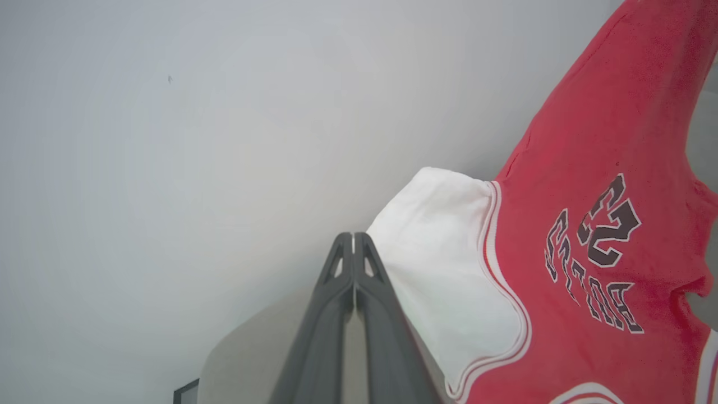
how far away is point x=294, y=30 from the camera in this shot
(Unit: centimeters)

From where the picture was taken, point x=294, y=30 is about 32.2 cm away.

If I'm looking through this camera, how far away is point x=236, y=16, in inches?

The estimated depth of point x=236, y=16 from the camera is 11.8 in.

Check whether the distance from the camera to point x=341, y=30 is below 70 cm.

Yep

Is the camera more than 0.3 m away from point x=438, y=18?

Yep

